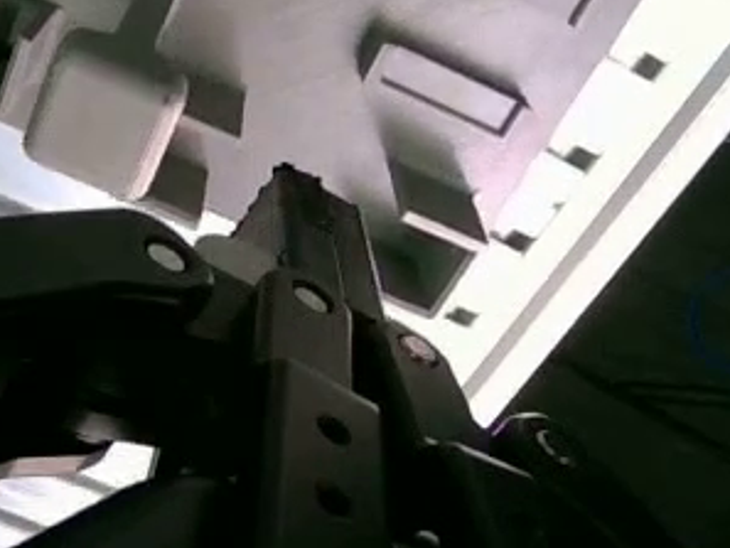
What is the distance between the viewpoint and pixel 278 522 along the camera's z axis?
80mm

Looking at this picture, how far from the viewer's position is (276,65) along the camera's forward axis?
341 mm

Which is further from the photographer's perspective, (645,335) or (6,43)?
(645,335)

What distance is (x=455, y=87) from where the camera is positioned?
342mm

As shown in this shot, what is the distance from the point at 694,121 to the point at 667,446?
1190mm

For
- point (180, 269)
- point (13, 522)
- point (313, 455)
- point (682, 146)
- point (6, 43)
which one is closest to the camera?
point (313, 455)

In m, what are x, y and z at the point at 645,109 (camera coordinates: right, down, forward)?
(0.100, -0.059, 0.369)

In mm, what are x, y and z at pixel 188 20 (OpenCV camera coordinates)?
(-61, -87, 330)

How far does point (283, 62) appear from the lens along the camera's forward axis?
341 mm

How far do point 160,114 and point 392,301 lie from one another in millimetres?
164

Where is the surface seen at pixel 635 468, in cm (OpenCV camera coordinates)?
(39.4, 28.8, 149.9)

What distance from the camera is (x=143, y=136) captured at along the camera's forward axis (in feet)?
0.670

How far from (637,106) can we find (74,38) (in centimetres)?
23.2

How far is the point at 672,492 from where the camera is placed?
1.526m

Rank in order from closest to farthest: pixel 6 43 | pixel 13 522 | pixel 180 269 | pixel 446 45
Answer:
1. pixel 180 269
2. pixel 6 43
3. pixel 446 45
4. pixel 13 522

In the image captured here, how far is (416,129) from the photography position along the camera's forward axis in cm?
35.8

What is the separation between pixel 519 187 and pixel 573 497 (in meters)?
0.274

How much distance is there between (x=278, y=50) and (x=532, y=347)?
0.168 metres

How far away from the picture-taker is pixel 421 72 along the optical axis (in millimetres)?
338

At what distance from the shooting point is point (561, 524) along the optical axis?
10.3cm

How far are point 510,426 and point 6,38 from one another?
0.257 meters

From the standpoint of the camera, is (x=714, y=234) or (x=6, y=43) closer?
(x=6, y=43)
